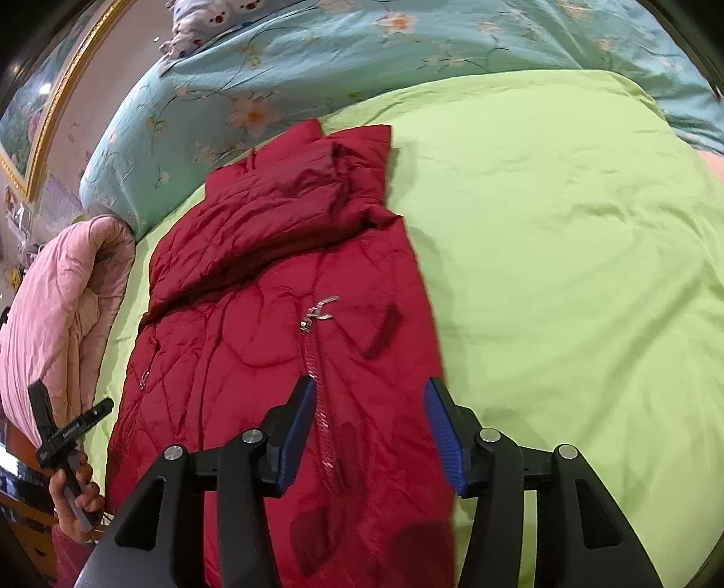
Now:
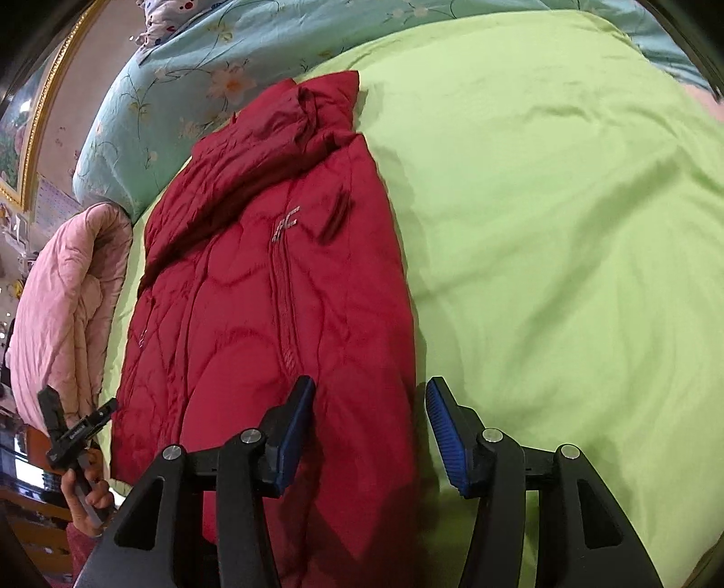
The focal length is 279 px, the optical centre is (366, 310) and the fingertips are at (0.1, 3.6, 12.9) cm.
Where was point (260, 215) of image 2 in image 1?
[285, 289]
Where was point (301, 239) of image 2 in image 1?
[338, 341]
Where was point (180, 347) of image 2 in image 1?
[192, 412]
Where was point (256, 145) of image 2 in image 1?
[282, 204]
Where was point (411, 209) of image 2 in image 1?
[452, 321]
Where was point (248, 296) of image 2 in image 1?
[277, 388]
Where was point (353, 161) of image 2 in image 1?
[394, 254]
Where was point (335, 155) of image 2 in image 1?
[370, 236]
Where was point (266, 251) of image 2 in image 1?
[294, 338]
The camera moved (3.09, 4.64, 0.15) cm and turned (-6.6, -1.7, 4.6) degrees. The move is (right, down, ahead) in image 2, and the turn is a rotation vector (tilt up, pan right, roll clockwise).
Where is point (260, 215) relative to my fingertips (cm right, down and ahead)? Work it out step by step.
In image 1: (285, 289)
Lens distortion: too large to triangulate
Estimated depth ≈ 23.1 cm
Right of the camera ≈ -9.7 cm
Down from the camera ≈ -8.7 cm
Offset = (right, down, depth) - fingertips = (-9.7, -8.7, 23.1) - (0.1, 3.6, 12.9) = (-9.8, -12.3, 10.2) cm
Is that point where the fingertips would close? no
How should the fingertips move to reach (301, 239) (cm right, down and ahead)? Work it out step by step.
In image 1: (338, 341)
Lens distortion: small
With the camera's turn undone = (338, 341) rotated by (6.6, 1.7, -4.6) degrees = (348, 311)
Parallax in y = 311 - 239 = 72 px
Pixels from centre = 311 - 310 = 1 px
Depth = (focal length · move down - pixels from centre · move ahead) / parallax = (279 · 4.64 - 1 · 0.15) / 72 = (1294.56 - 0.15) / 72 = 1294.41 / 72 = 18.0 cm
Right of the camera ≈ -4.4 cm
Down from the camera ≈ -4.7 cm
Offset = (right, down, depth) - fingertips = (-4.4, -4.7, 18.0) - (0.1, 3.6, 12.9) = (-4.5, -8.3, 5.1) cm
Is that point where the fingertips would close? no
